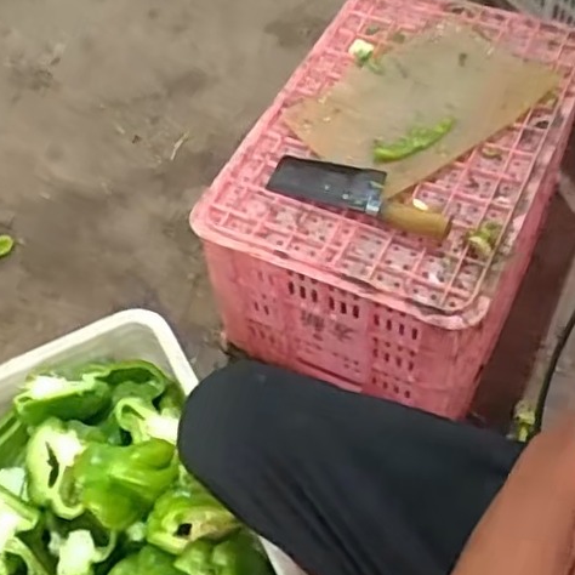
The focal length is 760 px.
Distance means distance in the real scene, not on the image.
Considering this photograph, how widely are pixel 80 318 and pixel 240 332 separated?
0.32m

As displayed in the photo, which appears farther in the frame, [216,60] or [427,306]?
[216,60]

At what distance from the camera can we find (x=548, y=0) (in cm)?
114.5

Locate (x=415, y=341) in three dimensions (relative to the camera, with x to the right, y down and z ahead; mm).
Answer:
(138, 58, 816)

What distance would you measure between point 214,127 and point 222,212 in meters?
0.56

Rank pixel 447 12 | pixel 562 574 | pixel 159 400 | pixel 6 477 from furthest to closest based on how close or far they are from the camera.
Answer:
pixel 447 12, pixel 159 400, pixel 6 477, pixel 562 574

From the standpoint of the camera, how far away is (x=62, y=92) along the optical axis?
1394mm

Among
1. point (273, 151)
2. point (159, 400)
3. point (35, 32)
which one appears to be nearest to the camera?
point (159, 400)

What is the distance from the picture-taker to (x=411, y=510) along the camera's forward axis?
0.51 metres

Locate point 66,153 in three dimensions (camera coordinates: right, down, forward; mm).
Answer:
(-395, -240, 1354)

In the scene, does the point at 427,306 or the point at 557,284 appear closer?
the point at 427,306

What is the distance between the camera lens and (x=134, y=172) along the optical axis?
132.4cm

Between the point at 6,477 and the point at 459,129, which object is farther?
the point at 459,129

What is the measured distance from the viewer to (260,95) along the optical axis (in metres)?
1.50

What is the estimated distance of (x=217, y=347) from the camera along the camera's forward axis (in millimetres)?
1107

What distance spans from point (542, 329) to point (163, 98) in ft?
2.61

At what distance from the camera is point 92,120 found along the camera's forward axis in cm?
137.5

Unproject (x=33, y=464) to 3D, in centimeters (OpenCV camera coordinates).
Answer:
(-22.8, 15.9, 68.6)

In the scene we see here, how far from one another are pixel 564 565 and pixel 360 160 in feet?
1.88

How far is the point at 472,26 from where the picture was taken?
101.1 centimetres

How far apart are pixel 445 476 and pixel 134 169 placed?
95.7 centimetres

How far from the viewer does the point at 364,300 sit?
2.626 ft

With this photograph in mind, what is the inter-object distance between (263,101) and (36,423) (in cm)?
97.1
